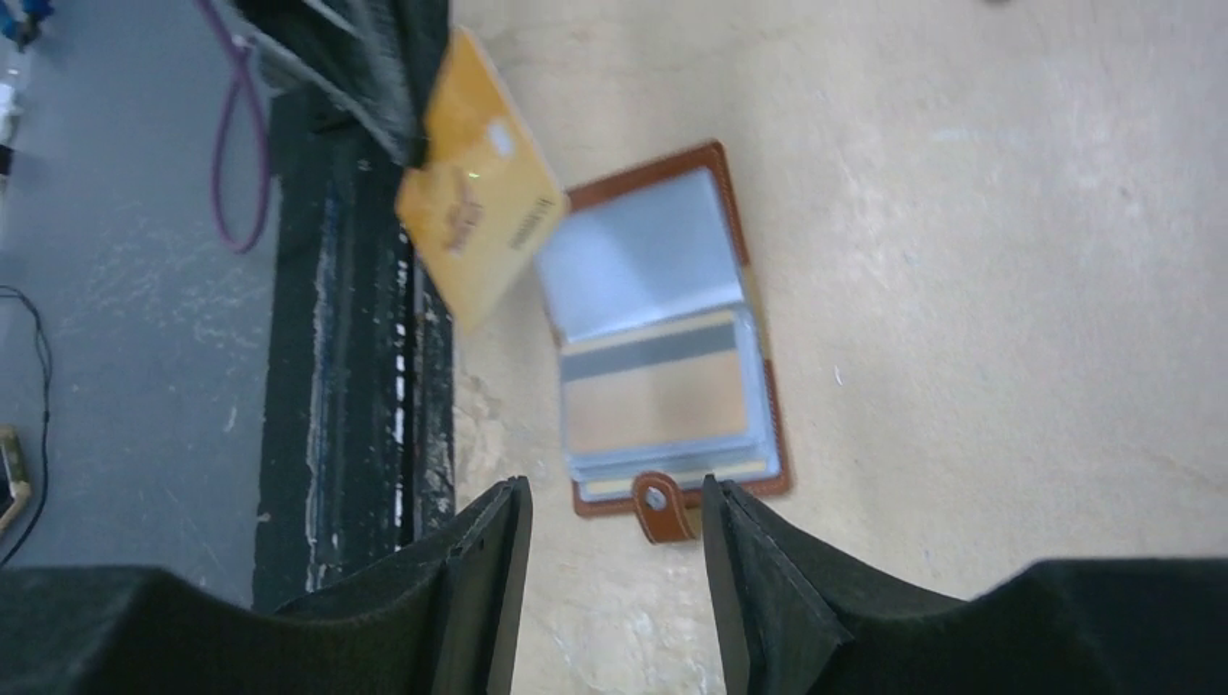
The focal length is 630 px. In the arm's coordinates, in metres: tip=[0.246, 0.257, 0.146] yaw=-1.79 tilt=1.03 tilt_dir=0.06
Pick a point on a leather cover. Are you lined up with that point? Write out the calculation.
Leather cover: at (666, 527)
Where the gripper would land if it went straight down: (749, 507)
Offset right in the image ≈ -0.031 m
Offset up in the image ≈ -0.008 m
Image right, in the arm's axes = (cos(yaw), sin(yaw)) = (cos(-1.79), sin(-1.79)) = (-0.217, -0.976)
Image up, in the arm's axes = (-sin(yaw), cos(yaw)) = (0.976, -0.217)
Move = offset right × image right + offset up × image up = -0.031 × (-0.217, -0.976) + (-0.008) × (0.976, -0.217) = (-0.001, 0.032) m
New position = tip + move = (0.246, 0.257) + (-0.001, 0.032) = (0.245, 0.289) m
Length of the move = √((-0.001)² + 0.032²) = 0.032 m
Lined up (within 0.02 m)? 0.032 ≥ 0.02, so no
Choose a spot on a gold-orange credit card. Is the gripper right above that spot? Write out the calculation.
Gold-orange credit card: at (484, 199)
Where the gripper would land if it went straight down: (749, 507)
Offset right in the image ≈ -0.036 m
Offset up in the image ≈ 0.083 m
Image right, in the arm's axes = (cos(yaw), sin(yaw)) = (cos(-1.79), sin(-1.79)) = (-0.217, -0.976)
Image up, in the arm's axes = (-sin(yaw), cos(yaw)) = (0.976, -0.217)
Move = offset right × image right + offset up × image up = -0.036 × (-0.217, -0.976) + 0.083 × (0.976, -0.217) = (0.089, 0.017) m
New position = tip + move = (0.246, 0.257) + (0.089, 0.017) = (0.335, 0.274) m
Length of the move = √(0.089² + 0.017²) = 0.091 m
Lined up (within 0.02 m)? 0.091 ≥ 0.02, so no
